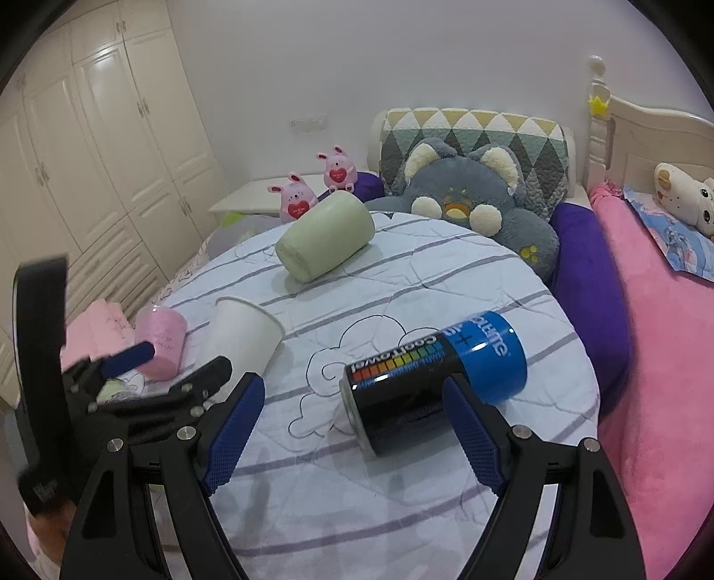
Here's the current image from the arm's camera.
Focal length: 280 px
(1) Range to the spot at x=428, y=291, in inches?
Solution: Its depth is about 10.7 inches.
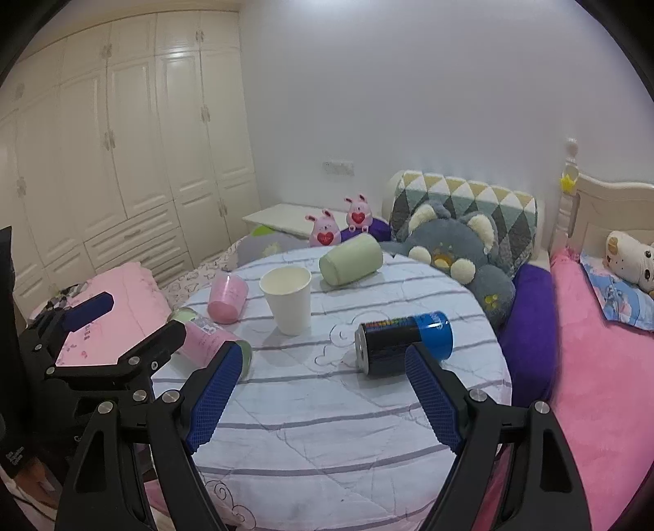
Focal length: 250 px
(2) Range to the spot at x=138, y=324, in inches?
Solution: Its depth is about 28.2 inches.
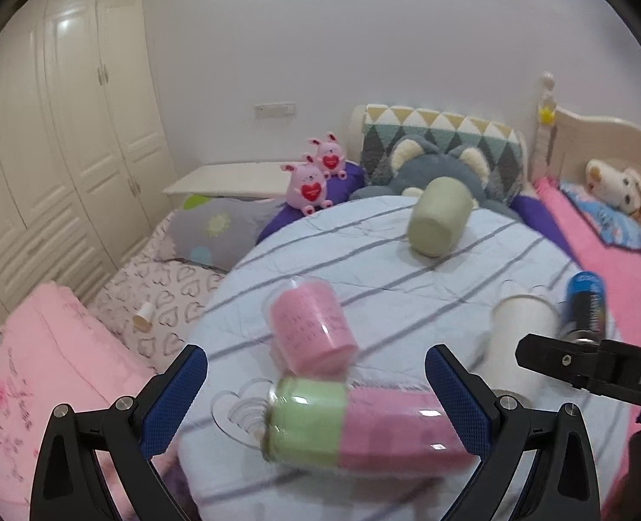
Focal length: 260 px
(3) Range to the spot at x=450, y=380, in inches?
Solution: Its depth is about 3.3 inches.
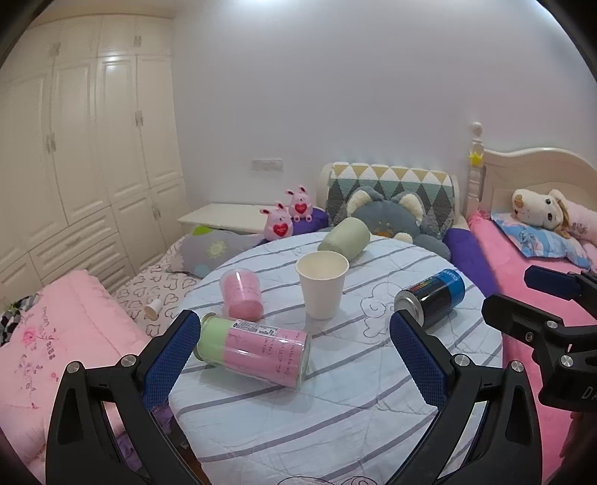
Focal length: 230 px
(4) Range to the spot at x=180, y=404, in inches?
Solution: Its depth is about 7.9 inches.
